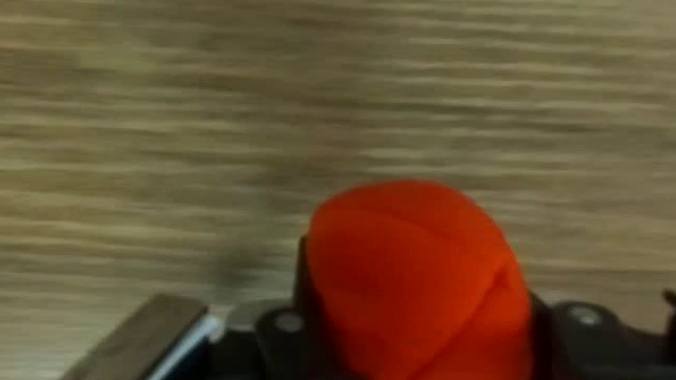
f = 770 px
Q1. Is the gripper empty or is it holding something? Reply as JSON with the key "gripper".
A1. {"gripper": "holding something"}

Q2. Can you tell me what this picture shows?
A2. A blurry wrist-camera view shows a rounded, soft-looking red-orange object at a dark gripper, above a brownish wood-grain surface.

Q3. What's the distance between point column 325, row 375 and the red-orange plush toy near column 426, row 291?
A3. 3.0 centimetres

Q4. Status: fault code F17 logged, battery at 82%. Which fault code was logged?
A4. The logged fault code is F17.

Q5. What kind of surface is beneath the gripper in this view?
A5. A wood-grain surface

